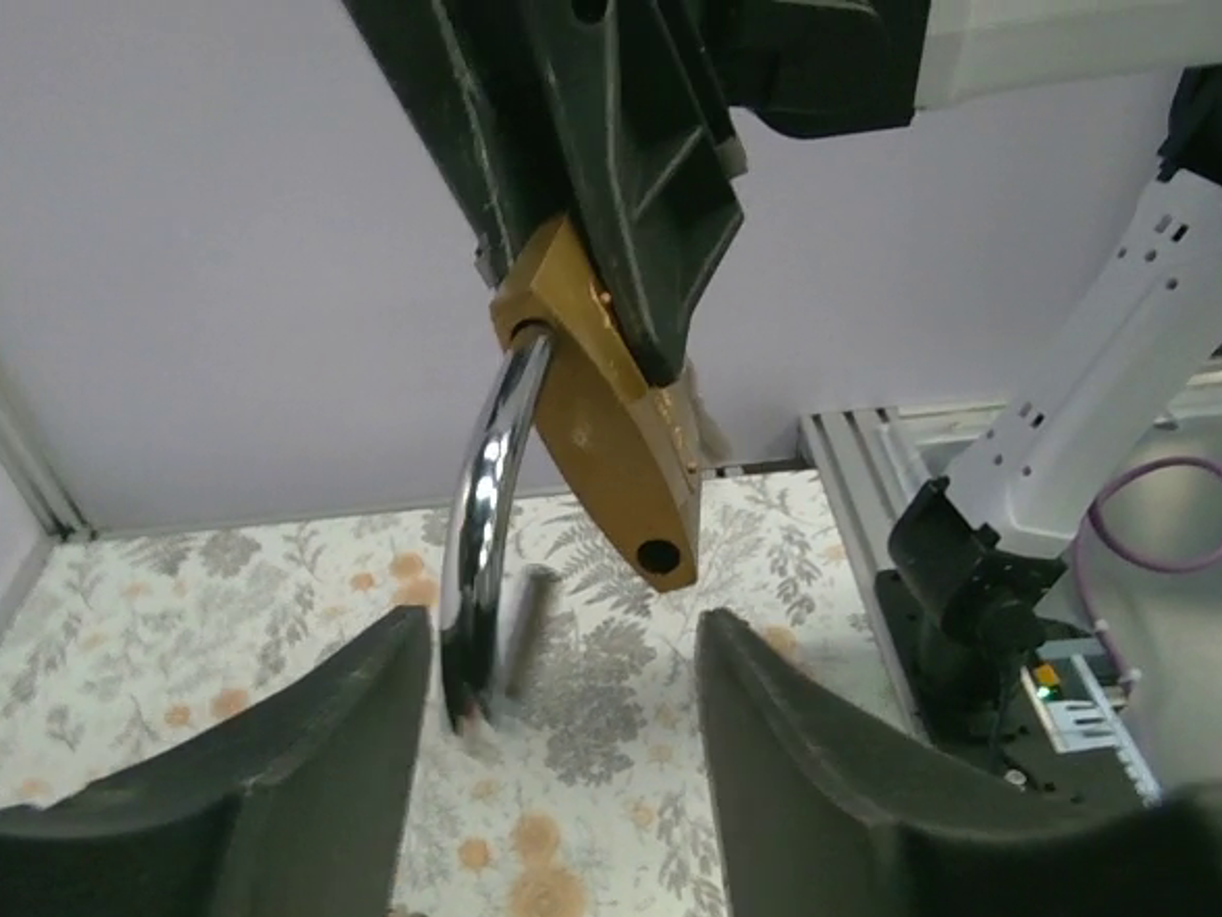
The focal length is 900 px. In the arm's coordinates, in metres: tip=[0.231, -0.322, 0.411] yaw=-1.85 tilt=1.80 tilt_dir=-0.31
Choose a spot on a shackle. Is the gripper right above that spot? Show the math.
Shackle: pixel (479, 520)
Where the gripper would land: below the picture
Gap right in the picture: about -0.006 m
Gap up in the picture: about -0.015 m (measured in the arm's xy plane; from this camera angle, the point appears above the landing spot)
Picture right, in the arm's axes = (cos(yaw), sin(yaw)) = (cos(-1.85), sin(-1.85)) = (-0.276, -0.961)
Picture up, in the arm's axes = (-sin(yaw), cos(yaw)) = (0.961, -0.276)
Move = gap right * picture right + gap up * picture up = -0.006 * (-0.276, -0.961) + (-0.015) * (0.961, -0.276) = (-0.013, 0.010) m
Target = tip + move = (0.231, -0.322) + (-0.013, 0.010) = (0.218, -0.312) m
Distance to move = sqrt((-0.013)^2 + 0.010^2) = 0.016 m
Lined up (within 0.02 m)? 0.016 < 0.02, so yes
